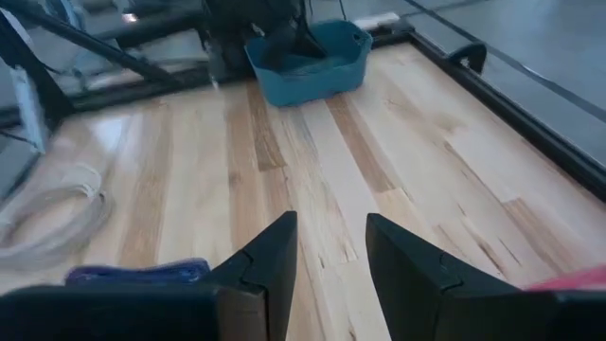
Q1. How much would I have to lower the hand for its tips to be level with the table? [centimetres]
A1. 19.8

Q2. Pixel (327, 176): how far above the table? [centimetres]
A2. 0.0

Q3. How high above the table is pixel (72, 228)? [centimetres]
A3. 1.9

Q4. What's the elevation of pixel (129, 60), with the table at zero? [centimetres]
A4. 8.2

